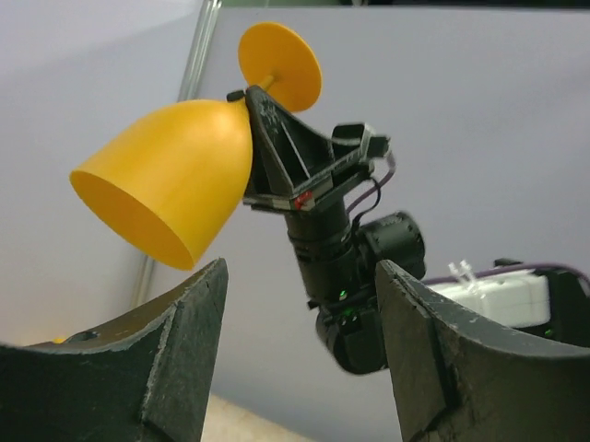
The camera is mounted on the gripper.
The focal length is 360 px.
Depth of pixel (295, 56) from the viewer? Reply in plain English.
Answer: The camera is 26.4 cm from pixel (295, 56).
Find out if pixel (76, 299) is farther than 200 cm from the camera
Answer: no
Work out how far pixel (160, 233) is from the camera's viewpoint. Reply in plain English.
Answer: About 18.9 cm from the camera.
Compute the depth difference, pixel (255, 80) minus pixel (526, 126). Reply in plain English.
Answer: Depth difference is -43.1 cm.
